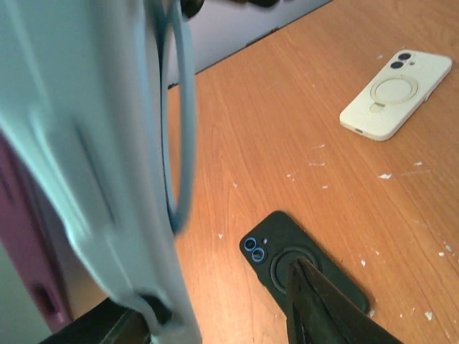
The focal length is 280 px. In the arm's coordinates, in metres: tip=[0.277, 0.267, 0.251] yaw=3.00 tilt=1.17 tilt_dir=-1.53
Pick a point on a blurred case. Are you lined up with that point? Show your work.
Blurred case: at (93, 180)
Where the gripper would land, going straight down: (233, 266)
Error right in the picture ≈ 0.003 m
Error up in the picture ≈ -0.007 m (measured parallel to the ground, though from here the point appears above the landing spot)
Picture right, in the arm's axes = (cos(yaw), sin(yaw)) = (cos(3.00), sin(3.00)) = (-0.990, 0.141)
Picture up, in the arm's axes = (-sin(yaw), cos(yaw)) = (-0.141, -0.990)
Move = error right × picture right + error up × picture up = 0.003 × (-0.990, 0.141) + (-0.007) × (-0.141, -0.990) = (-0.002, 0.007) m
Goal = tip + move = (0.277, 0.267) + (-0.002, 0.007) = (0.275, 0.274) m
Length of the move = √((-0.002)² + 0.007²) = 0.007 m
Lined up (within 0.02 m)? 0.007 < 0.02, so yes
